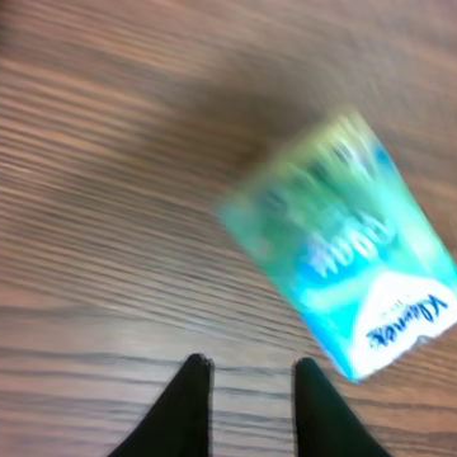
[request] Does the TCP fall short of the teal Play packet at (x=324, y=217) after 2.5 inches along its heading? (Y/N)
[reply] N
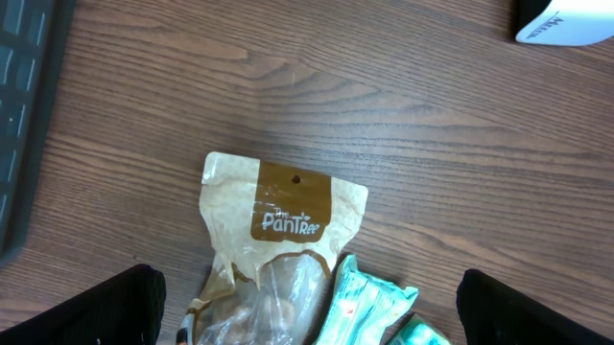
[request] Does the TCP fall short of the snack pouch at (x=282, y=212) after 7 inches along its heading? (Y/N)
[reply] N
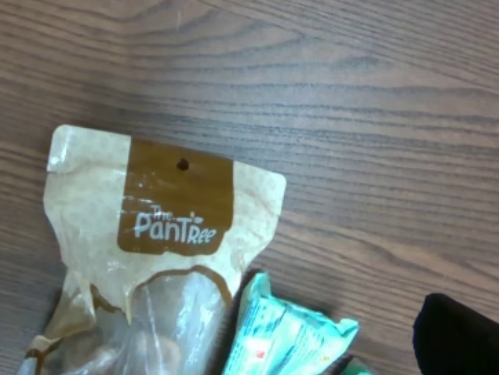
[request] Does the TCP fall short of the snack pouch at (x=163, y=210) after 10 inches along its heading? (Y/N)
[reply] N
